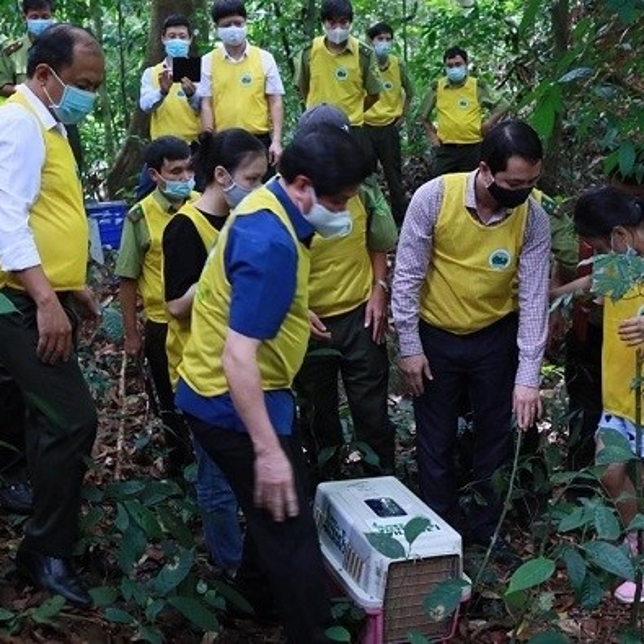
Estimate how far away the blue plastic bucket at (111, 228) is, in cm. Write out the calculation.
Endpoints: (109, 201), (109, 250)
Physical size ≈ 29.3 cm
Size in the image = 250 − 201 = 49 px
Focal length ≈ 1080 px
Depth = focal length × physical size / size in the image = 1080 × 29.3 / 49 = 645.8 cm
